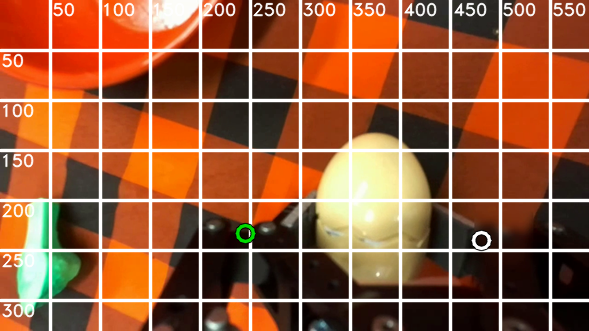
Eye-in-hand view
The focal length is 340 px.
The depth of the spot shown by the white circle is five inches.
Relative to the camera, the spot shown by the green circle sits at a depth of five inches.
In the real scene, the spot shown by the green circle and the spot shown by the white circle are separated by three inches, point to point.
